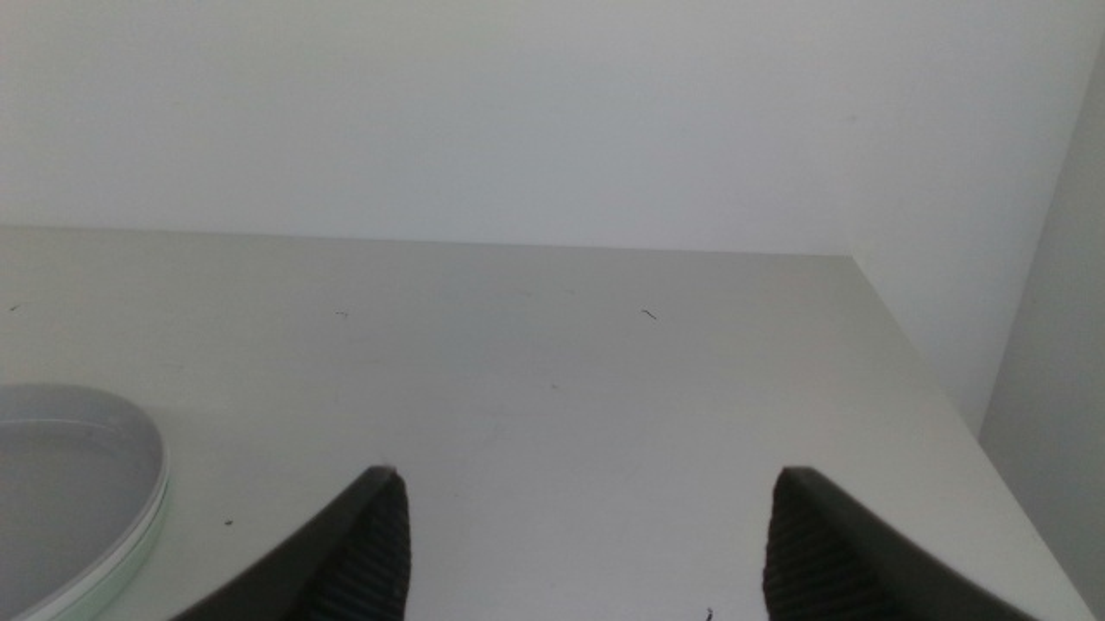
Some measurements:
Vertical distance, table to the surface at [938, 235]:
0.019 meters
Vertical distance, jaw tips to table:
0.168 meters
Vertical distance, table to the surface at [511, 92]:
0.122 meters
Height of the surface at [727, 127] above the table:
0.101 meters
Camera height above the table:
0.251 meters
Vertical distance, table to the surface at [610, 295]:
0.000 meters
